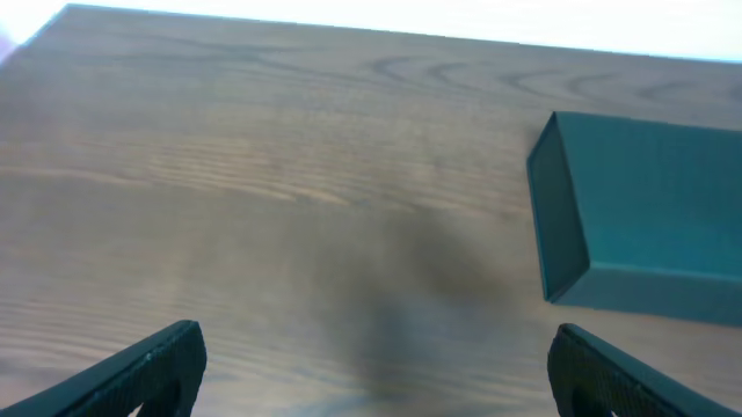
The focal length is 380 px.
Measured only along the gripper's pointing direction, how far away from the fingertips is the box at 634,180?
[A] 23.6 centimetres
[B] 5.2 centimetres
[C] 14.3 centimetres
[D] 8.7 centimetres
[A]

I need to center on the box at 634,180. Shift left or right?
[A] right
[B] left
[A]

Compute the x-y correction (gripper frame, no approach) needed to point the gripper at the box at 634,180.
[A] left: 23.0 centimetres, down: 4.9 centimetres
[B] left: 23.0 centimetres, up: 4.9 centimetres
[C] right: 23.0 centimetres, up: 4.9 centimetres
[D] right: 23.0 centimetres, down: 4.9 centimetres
[D]

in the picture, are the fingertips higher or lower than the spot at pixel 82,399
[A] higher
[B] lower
[A]

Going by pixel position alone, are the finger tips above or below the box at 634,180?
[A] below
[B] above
[A]

